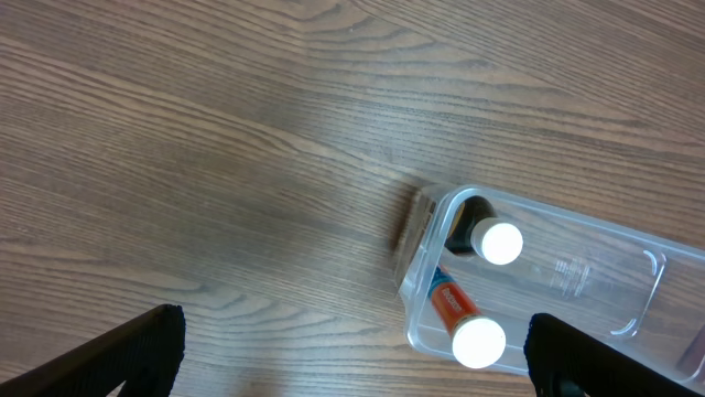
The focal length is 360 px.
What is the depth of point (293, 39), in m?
0.315
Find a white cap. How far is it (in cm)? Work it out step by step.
Pixel: (496, 237)
Endpoints: (473, 231), (520, 251)
Size in pixels = √((520 - 473)² + (251 - 231)²) = 51 px
True size ≈ 3.4 cm
Distance from the camera = focal length · true size / size in pixels = 360 · 3.4 / 51 = 24.0 cm
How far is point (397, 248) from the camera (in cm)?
35.8
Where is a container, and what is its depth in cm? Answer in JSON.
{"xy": [596, 274], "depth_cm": 38.9}
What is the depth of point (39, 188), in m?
0.309
